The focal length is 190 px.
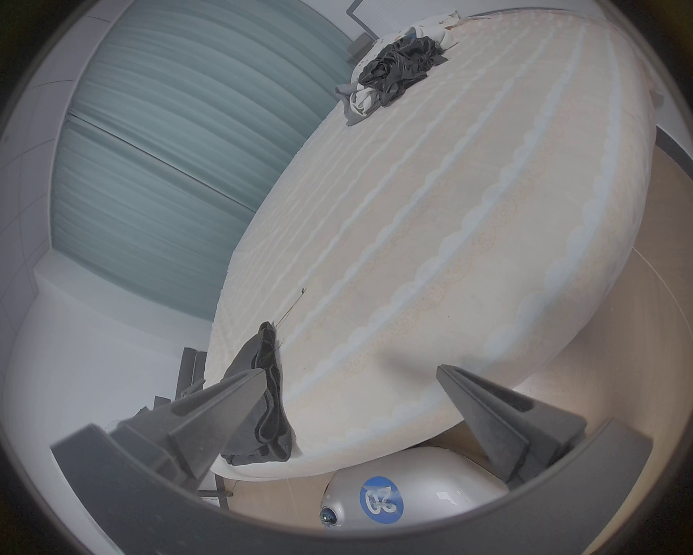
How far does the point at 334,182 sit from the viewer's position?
371 millimetres

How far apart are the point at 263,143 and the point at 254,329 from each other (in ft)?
5.06

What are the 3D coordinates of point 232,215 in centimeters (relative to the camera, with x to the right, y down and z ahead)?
(-104.4, -57.7, 151.5)

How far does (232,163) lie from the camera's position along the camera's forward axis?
1244 millimetres

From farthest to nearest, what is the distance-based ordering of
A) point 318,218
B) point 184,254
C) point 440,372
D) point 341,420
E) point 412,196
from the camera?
1. point 184,254
2. point 318,218
3. point 412,196
4. point 341,420
5. point 440,372

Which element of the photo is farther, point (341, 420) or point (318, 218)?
point (318, 218)

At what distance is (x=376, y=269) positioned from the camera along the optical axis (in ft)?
0.63

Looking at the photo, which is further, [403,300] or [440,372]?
[403,300]

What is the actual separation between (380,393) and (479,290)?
0.11m

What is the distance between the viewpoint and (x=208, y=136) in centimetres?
102.9

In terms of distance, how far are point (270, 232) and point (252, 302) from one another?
273 millimetres

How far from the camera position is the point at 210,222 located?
4.804 feet

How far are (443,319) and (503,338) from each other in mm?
44

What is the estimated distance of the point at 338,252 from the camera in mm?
256

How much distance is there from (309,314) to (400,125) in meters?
0.35

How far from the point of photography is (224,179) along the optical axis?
1294 millimetres

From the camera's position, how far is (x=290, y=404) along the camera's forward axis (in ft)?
0.67

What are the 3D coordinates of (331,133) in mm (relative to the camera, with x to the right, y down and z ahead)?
(-56, -576, 626)

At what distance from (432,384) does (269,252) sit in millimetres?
509

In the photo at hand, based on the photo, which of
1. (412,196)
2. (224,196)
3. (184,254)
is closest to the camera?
(412,196)

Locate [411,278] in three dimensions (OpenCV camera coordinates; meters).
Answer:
(0.057, 0.000, 0.158)

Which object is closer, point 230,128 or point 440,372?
point 440,372

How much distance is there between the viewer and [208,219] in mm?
1440
